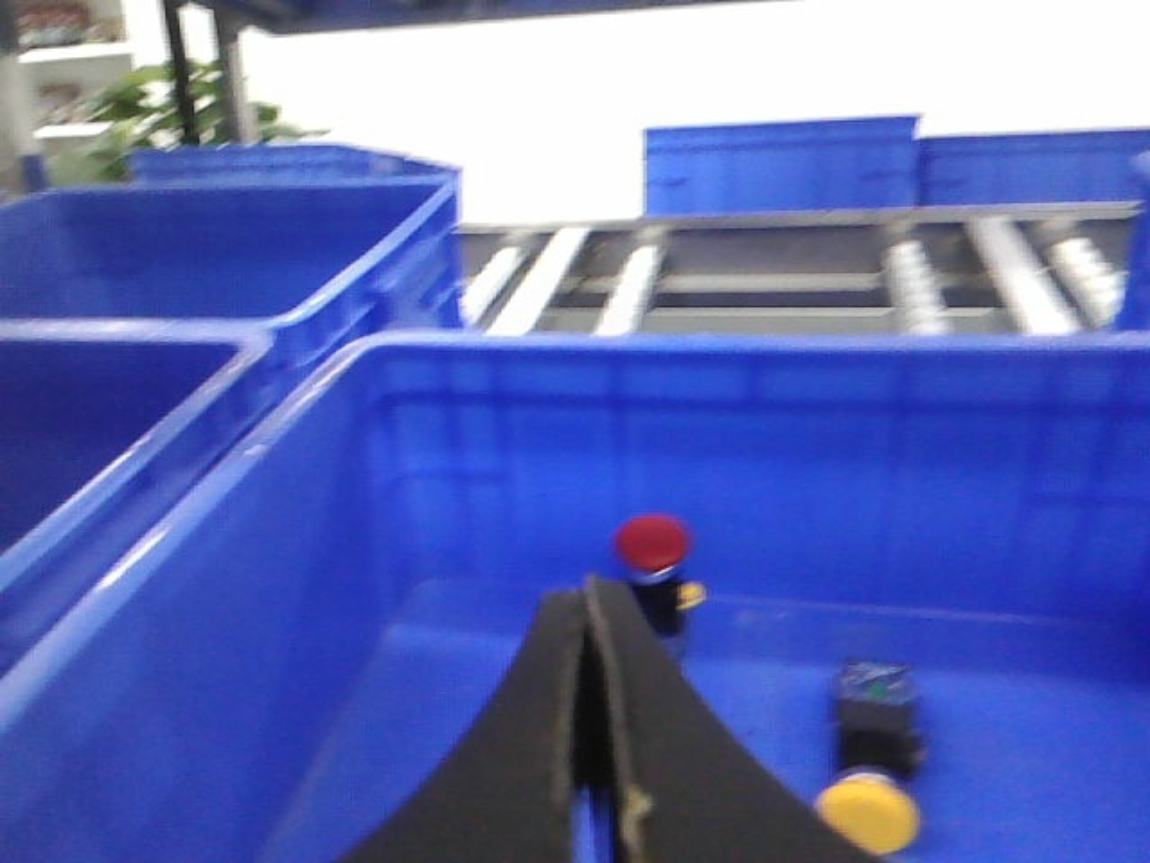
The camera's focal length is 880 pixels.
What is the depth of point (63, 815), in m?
0.264
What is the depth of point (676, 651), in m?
0.446
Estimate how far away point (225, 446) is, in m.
0.428
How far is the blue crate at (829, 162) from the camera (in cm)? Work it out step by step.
Real size ~ 35.7 cm
Edge pixels: (648, 171), (915, 161)
Size in pixels = sqrt((915 - 648)**2 + (171 - 161)**2) = 267 px
Depth = focal length * real size / size in pixels = 880 * 35.7 / 267 = 117.7 cm
